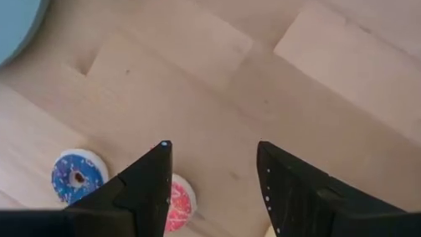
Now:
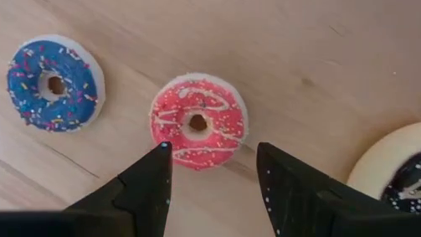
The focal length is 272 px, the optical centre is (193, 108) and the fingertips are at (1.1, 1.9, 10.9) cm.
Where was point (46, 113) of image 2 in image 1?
[73, 196]
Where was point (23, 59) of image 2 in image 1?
[61, 165]
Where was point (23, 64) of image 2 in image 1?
[61, 168]
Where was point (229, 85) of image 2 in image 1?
[183, 180]
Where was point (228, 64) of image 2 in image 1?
[185, 163]
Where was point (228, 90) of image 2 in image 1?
[180, 185]
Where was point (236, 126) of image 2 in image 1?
[185, 206]
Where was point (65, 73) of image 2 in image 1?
[85, 173]
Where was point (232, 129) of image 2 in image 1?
[183, 208]
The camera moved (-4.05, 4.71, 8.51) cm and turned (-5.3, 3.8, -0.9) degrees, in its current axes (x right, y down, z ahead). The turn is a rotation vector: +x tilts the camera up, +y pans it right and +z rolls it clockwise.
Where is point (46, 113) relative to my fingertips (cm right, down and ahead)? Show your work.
Same point in image 1: (73, 196)
Lens distortion: small
With the camera's turn undone = (73, 196) rotated by (5.3, -3.8, 0.9) degrees = (53, 169)
Disparity in y = 169 - 113 = 56 px
Pixels from centre = 169 - 108 = 61 px
Depth = (focal length * move down - pixels from centre * move ahead) / disparity = (272 * 4.71 - 61 * 8.51) / 56 = (1281.12 - 519.11) / 56 = 762.01 / 56 = 13.6 cm
Right of the camera = (x - centre x) * depth / focal length = (46 - 193) * 13.6 / 272 = -7.4 cm
Down from the camera = (y - centre y) * depth / focal length = (113 - 108) * 13.6 / 272 = 0.2 cm
Offset = (right, down, depth) - fingertips = (-7.4, 0.2, 13.6) - (1.1, 1.9, 10.9) = (-8.5, -1.7, 2.7) cm
Would the fingertips close on that exact spot? no
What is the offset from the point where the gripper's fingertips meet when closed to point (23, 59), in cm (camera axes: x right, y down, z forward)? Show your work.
Same point in image 1: (61, 165)
Lens distortion: small
With the camera's turn undone = (61, 165) rotated by (5.3, -3.8, 0.9) degrees = (39, 138)
Disparity in y = 138 - 59 = 79 px
Pixels from centre = 138 - 108 = 30 px
Depth = (focal length * move down - pixels from centre * move ahead) / disparity = (272 * 4.71 - 30 * 8.51) / 79 = (1281.12 - 255.3) / 79 = 1025.82 / 79 = 13.0 cm
Right of the camera = (x - centre x) * depth / focal length = (23 - 193) * 13.0 / 272 = -8.1 cm
Down from the camera = (y - centre y) * depth / focal length = (59 - 108) * 13.0 / 272 = -2.3 cm
Offset = (right, down, depth) - fingertips = (-8.1, -2.3, 13.0) - (1.1, 1.9, 10.9) = (-9.2, -4.2, 2.1) cm
Would the fingertips close on that exact spot? no
